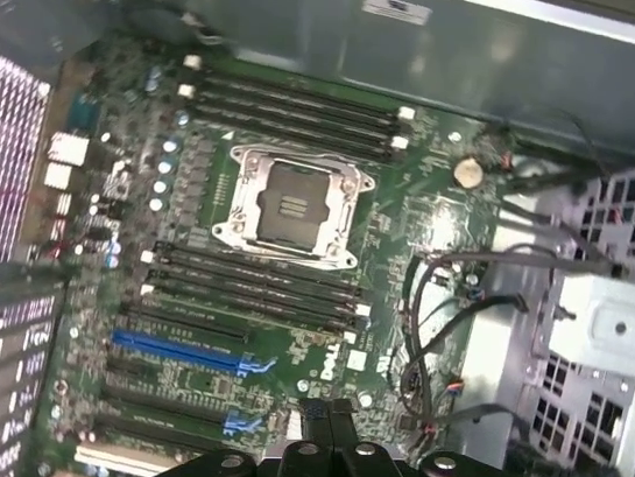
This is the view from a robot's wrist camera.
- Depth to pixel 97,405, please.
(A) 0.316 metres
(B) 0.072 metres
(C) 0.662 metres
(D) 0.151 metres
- A
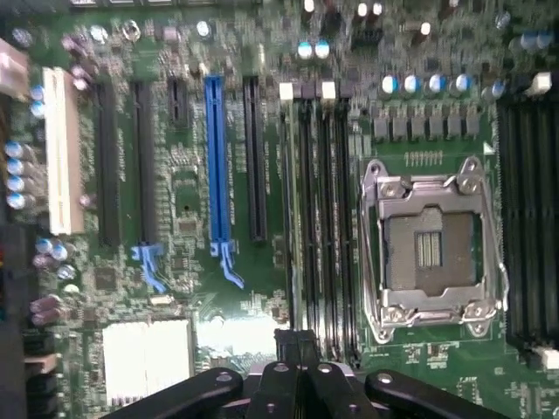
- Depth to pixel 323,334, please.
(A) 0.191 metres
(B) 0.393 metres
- A
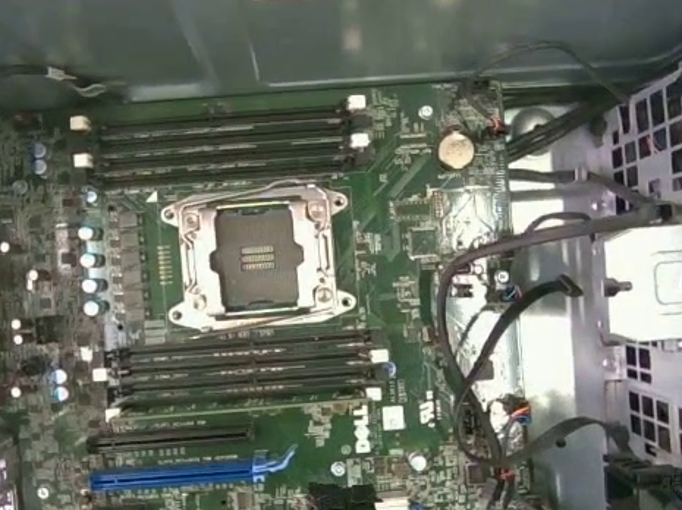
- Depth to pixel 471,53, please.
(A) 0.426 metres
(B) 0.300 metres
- B
